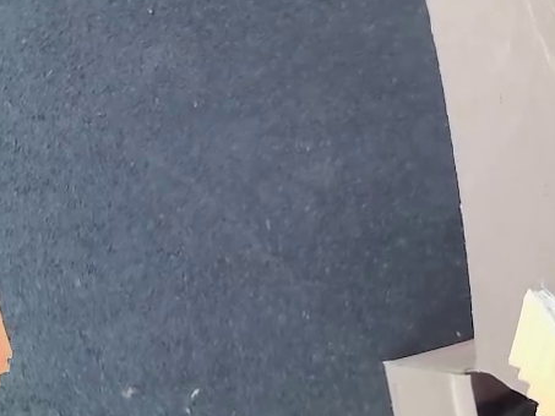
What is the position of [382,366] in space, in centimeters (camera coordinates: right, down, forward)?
(4.1, 6.2, 25.6)

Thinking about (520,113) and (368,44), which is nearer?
(520,113)

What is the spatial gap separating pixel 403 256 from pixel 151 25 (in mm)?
143

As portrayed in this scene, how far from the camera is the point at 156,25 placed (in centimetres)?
27.8

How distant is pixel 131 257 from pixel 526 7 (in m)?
0.177

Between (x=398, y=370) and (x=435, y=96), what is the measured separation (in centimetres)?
11.7

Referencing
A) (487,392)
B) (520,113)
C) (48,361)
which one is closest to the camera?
(520,113)

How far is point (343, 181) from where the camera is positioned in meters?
0.269

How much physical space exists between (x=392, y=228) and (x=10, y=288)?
15.6cm

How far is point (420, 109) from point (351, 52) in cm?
3.8

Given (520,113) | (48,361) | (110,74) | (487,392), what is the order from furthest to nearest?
(110,74) > (48,361) > (487,392) > (520,113)

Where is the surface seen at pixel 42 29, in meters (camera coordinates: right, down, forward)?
(-0.104, -0.078, 0.274)

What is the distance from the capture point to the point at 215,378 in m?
0.251

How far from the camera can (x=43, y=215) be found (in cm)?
25.9

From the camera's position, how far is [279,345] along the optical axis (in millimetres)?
255

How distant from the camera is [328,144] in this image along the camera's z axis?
0.892 ft

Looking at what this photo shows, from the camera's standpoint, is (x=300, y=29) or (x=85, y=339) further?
(x=300, y=29)

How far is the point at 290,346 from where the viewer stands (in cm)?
25.5

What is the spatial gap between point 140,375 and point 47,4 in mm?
166

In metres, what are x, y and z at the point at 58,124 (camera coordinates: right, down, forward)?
(-0.091, -0.035, 0.267)

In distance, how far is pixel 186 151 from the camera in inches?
10.55

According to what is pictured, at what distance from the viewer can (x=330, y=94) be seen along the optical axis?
27.6 cm
